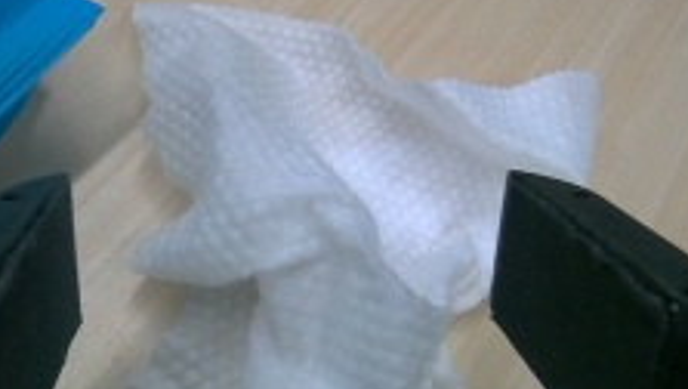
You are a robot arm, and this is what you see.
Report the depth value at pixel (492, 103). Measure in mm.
I'd estimate 165 mm.
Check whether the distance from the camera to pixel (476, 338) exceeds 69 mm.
Yes
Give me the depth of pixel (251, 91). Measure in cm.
It's about 15.0 cm away.
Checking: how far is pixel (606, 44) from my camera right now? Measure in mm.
Approximately 229 mm.
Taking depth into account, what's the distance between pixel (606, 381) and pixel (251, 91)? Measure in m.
About 0.095 m, straight-line.
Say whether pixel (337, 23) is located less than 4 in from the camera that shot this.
No
